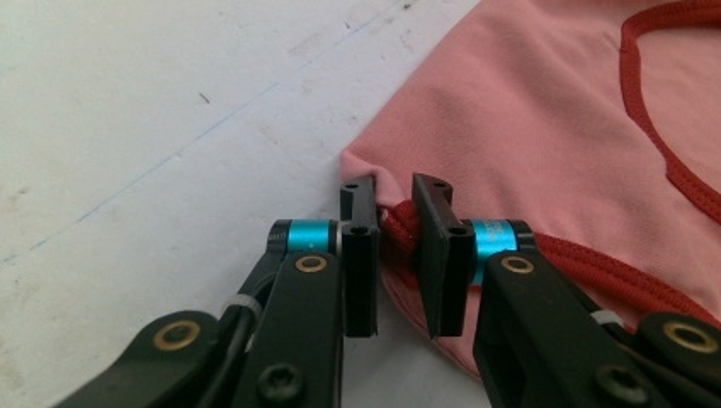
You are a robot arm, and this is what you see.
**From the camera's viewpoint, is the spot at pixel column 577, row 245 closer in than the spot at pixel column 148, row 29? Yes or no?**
Yes

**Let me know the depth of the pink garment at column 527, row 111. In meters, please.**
0.120m

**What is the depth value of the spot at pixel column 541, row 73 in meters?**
0.126m

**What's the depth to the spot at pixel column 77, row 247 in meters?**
0.104m

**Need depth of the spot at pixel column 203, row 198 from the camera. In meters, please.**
0.114m

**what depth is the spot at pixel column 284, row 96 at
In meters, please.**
0.133m

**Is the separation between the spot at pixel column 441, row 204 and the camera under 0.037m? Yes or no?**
No

